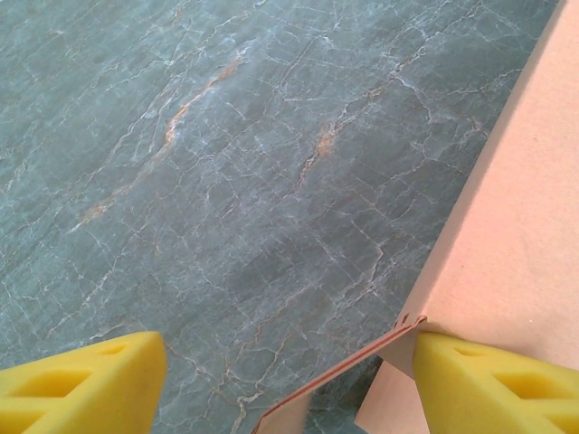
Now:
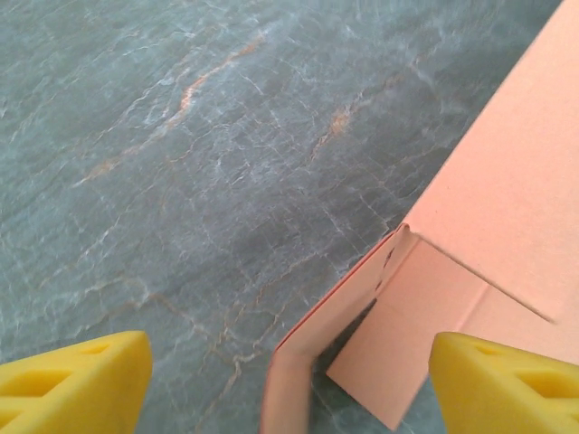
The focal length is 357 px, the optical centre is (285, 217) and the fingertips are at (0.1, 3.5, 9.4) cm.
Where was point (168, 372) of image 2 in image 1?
[175, 416]
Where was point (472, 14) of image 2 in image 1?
[455, 11]
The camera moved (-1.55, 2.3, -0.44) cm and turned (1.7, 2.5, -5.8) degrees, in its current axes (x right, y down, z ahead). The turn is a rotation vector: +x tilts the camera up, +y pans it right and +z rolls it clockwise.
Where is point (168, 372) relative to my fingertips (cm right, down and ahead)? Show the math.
Match in image 1: (175, 416)
Lens distortion: small
Without the rotation = (175, 416) rotated by (-1.7, -2.5, 5.8) degrees = (135, 420)
Shift in y = 420 - 372 = 48 px
Pixels from centre = 420 - 217 = 203 px
Depth = (focal length × move down - pixels from centre × move ahead) / shift = (357 × 2.3 - 203 × (-0.44)) / 48 = (821.1 - (-89.32)) / 48 = 910.42 / 48 = 19.0 cm
Right of the camera = (x - centre x) × depth / focal length = (168 - 285) × 19.0 / 357 = -6.2 cm
Down from the camera = (y - centre y) × depth / focal length = (372 - 217) × 19.0 / 357 = 8.2 cm
Offset = (right, down, depth) - fingertips = (-6.2, 8.2, 19.0) - (0.1, 3.5, 9.4) = (-6.3, 4.7, 9.6) cm
Would the fingertips close on that exact spot? no
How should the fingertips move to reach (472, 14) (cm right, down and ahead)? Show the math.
Match in image 1: (455, 11)
Lens distortion: small
Without the rotation = (455, 11) rotated by (-1.7, -2.5, 5.8) degrees = (452, 46)
Shift in y = 46 - 14 = 32 px
Pixels from centre = 46 - 217 = -171 px
Depth = (focal length × move down - pixels from centre × move ahead) / shift = (357 × 2.3 - (-171) × (-0.44)) / 32 = (821.1 - 75.24) / 32 = 745.86 / 32 = 23.3 cm
Right of the camera ≈ 12.4 cm
Down from the camera ≈ -13.4 cm
Offset = (right, down, depth) - fingertips = (12.4, -13.4, 23.3) - (0.1, 3.5, 9.4) = (12.3, -16.9, 13.9) cm
Would the fingertips close on that exact spot? no
